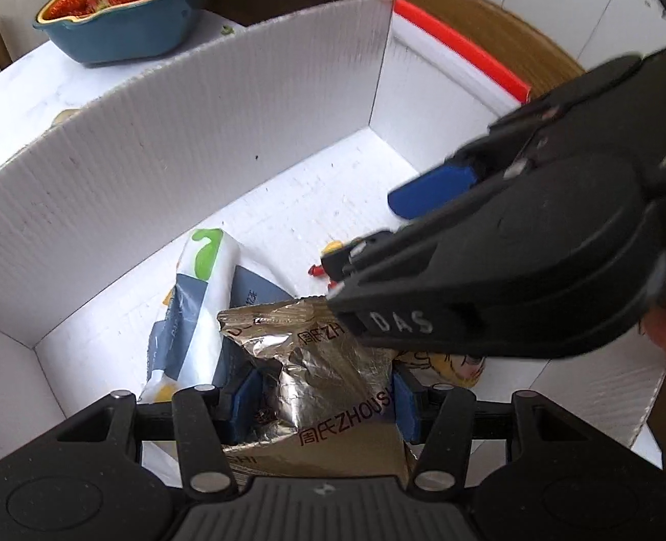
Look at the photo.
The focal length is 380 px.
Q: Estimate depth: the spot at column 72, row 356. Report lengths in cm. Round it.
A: 18 centimetres.
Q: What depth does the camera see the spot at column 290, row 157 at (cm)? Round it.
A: 24 centimetres.
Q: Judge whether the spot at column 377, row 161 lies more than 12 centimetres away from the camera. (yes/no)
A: Yes.
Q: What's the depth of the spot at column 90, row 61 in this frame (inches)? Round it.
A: 11 inches.
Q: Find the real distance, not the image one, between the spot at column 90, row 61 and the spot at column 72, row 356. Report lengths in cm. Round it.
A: 28 centimetres.
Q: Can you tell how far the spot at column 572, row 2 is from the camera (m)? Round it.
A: 1.02 metres.
